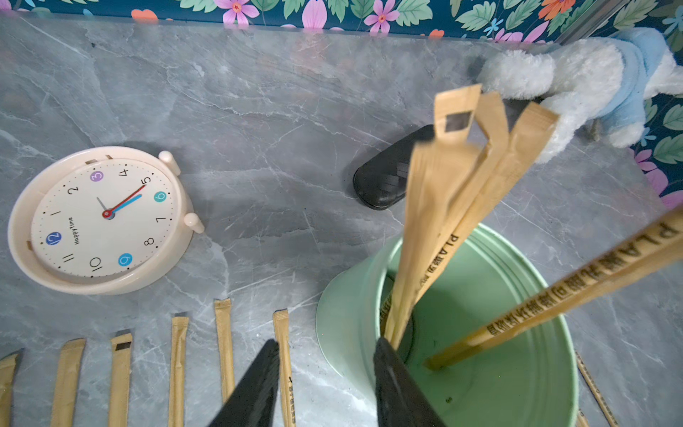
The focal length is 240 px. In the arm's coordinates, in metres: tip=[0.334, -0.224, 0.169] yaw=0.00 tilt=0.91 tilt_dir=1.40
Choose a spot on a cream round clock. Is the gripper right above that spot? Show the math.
Cream round clock: at (103, 220)
Where the gripper would land: (297, 338)
Offset right in the image: about -0.176 m
Offset up in the image: about 0.088 m
Image right, in the arm's axes = (cos(yaw), sin(yaw)) = (cos(0.00), sin(0.00)) = (1.000, 0.000)
Image up, in the arm's axes = (-sin(yaw), cos(yaw)) = (0.000, 1.000)
Move = offset right * image right + offset up * image up = -0.176 * (1.000, 0.000) + 0.088 * (0.000, 1.000) = (-0.176, 0.088) m
Target = tip + move = (0.334, -0.224) + (-0.176, 0.088) = (0.158, -0.136) m
Length of the move = sqrt((-0.176)^2 + 0.088^2) = 0.197 m
Lined up (within 0.02 m)? 0.197 >= 0.02, so no
